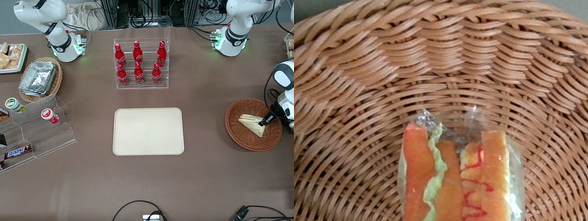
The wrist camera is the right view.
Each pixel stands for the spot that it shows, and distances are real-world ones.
Distance from point (307, 179) to point (541, 45)?
5.8 inches
How far would I have to move to get from point (400, 51) to point (565, 93) in a straight line?
3.8 inches
How far is it from point (570, 89) over to point (331, 124)?
5.3 inches
Give me the range from the camera to point (570, 89).
8.3 inches
the depth at point (400, 51)?
8.0 inches
Give me the range from the camera to point (307, 179).
8.6 inches
